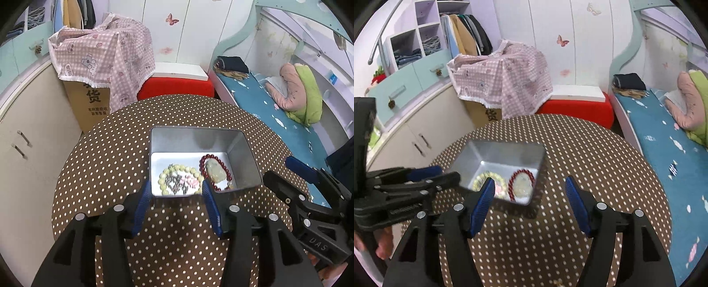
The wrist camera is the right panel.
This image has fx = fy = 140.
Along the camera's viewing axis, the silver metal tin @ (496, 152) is 25.1 centimetres out.
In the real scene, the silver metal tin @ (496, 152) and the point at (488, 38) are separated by 144.6 centimetres, point to point.
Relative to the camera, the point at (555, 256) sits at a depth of 14.2 centimetres.
